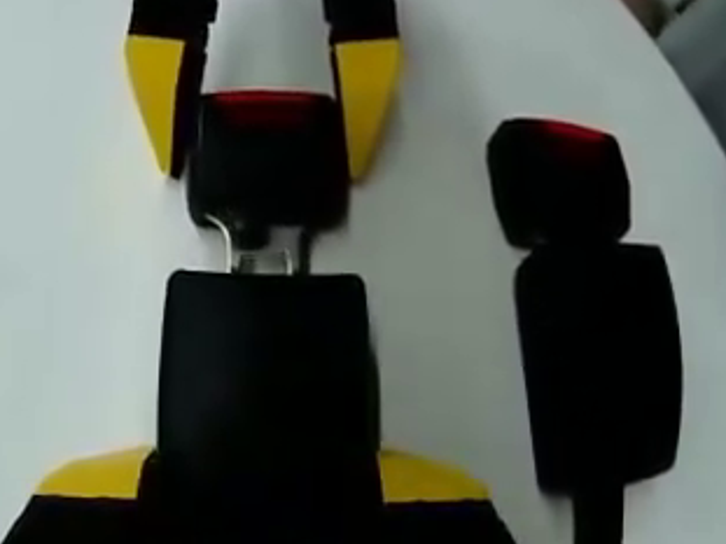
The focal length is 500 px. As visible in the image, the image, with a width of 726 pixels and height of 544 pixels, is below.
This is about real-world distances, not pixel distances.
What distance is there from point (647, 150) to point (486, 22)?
11.0cm

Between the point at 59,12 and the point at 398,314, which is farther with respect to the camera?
the point at 59,12

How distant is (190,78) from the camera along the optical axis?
14.8cm

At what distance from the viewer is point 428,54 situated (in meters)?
0.219

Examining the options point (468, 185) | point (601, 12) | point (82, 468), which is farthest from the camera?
point (601, 12)

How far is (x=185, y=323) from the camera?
0.107 m

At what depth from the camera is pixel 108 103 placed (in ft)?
0.577

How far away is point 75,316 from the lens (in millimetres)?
137

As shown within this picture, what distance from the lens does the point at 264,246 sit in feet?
0.496

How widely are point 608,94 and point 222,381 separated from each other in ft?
0.789

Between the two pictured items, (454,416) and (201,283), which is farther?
(454,416)

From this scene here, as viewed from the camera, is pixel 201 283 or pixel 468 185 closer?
pixel 201 283

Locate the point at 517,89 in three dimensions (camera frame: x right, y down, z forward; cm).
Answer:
(7.7, -8.4, 21.9)

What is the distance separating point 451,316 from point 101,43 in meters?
0.197

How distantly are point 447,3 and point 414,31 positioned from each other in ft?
0.133

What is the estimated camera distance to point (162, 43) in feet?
0.441

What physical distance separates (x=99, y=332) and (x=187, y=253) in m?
0.039

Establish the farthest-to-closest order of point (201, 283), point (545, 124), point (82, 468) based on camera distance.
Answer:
point (545, 124) > point (201, 283) > point (82, 468)

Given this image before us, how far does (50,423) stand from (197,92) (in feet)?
0.397

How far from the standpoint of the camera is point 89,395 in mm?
128

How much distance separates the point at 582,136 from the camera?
0.166m

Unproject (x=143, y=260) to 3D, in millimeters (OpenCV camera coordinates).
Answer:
(-71, -3, 150)

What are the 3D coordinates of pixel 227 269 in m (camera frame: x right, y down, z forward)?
(-0.043, 0.000, 0.154)
